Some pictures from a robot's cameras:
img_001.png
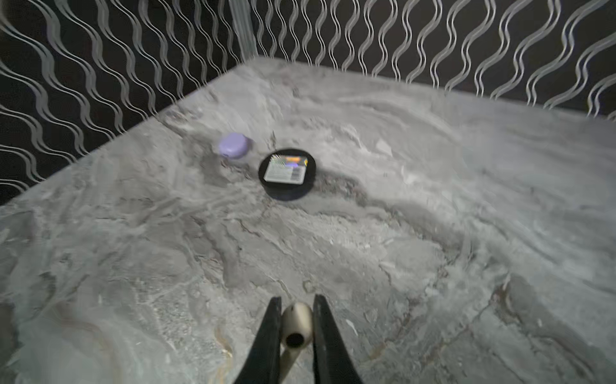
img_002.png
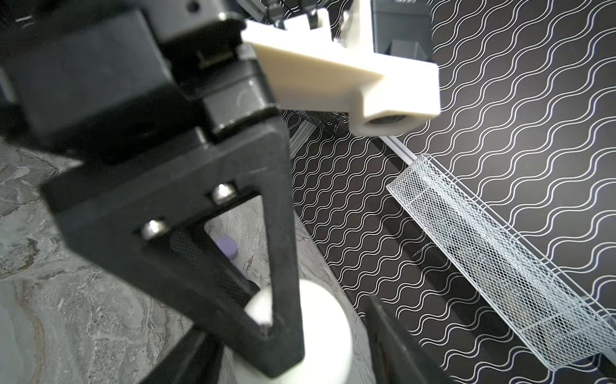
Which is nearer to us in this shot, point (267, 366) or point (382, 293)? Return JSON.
{"result": "point (267, 366)"}
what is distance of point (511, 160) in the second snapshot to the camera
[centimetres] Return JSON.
{"result_cm": 51.1}
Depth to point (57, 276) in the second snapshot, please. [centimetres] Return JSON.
{"result_cm": 28.0}
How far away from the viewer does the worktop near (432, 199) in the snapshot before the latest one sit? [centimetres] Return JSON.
{"result_cm": 27.8}
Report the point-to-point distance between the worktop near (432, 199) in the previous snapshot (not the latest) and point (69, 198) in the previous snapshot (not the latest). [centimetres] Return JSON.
{"result_cm": 53.1}
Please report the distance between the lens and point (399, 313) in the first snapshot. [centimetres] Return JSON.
{"result_cm": 20.1}
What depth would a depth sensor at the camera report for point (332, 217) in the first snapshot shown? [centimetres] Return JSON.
{"result_cm": 27.2}
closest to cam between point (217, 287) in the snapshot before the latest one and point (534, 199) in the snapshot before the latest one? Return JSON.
{"result": "point (217, 287) in the snapshot before the latest one"}
